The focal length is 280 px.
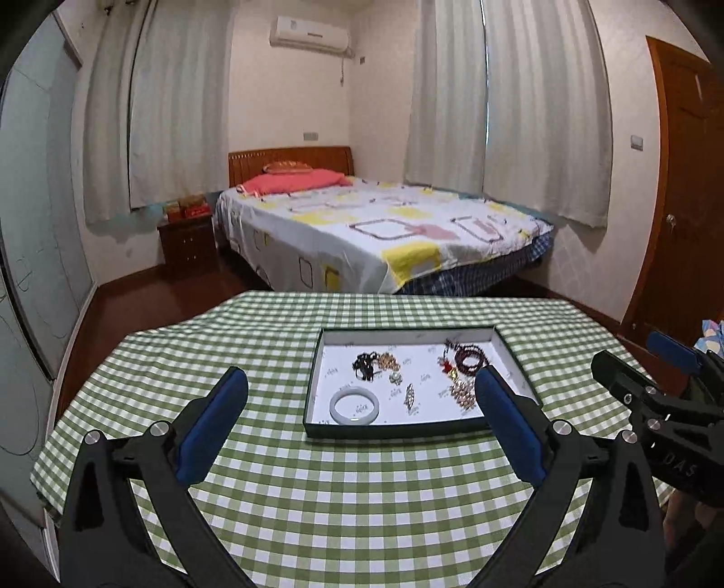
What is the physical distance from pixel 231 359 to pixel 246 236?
1332 millimetres

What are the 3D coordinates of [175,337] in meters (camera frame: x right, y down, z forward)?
(-0.395, 0.096, 0.491)

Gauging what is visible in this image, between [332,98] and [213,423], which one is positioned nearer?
[213,423]

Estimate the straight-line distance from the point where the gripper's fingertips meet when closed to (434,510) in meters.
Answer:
0.24

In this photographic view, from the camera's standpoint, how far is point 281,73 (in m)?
2.05

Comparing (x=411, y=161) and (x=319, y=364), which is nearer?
(x=319, y=364)

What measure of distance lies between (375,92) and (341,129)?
59.0 cm

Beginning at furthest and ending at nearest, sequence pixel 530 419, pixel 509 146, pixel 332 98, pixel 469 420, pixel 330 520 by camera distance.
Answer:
pixel 332 98 > pixel 509 146 > pixel 469 420 > pixel 330 520 > pixel 530 419

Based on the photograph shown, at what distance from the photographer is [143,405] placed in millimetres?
326

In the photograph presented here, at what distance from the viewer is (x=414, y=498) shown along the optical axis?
24.7 cm

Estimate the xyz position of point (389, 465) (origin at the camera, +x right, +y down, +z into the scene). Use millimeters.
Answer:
(33, 208, 290)

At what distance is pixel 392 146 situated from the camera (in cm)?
242.0

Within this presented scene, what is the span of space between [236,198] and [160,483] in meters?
2.13

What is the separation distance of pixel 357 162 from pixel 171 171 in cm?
193.0

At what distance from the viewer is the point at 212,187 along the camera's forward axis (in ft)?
6.66

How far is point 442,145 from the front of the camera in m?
1.89

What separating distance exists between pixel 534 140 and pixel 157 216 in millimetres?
2903

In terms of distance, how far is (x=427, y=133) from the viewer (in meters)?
1.98

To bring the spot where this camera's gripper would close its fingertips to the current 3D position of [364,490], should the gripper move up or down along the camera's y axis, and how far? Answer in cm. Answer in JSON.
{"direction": "down", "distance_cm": 18.9}

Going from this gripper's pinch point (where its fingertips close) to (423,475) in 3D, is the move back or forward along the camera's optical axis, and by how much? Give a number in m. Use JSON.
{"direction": "forward", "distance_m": 0.143}

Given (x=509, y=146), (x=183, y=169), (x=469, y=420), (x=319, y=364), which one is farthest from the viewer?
(x=183, y=169)

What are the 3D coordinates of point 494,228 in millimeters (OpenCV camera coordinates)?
(652, -316, 1242)

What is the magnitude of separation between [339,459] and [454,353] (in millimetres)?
281

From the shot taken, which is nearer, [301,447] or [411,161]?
[301,447]

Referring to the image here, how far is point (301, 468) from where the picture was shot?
282mm

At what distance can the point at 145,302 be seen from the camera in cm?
159.6

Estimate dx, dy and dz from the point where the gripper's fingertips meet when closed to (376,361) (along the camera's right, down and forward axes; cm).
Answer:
(2.4, 8.2, 33.2)
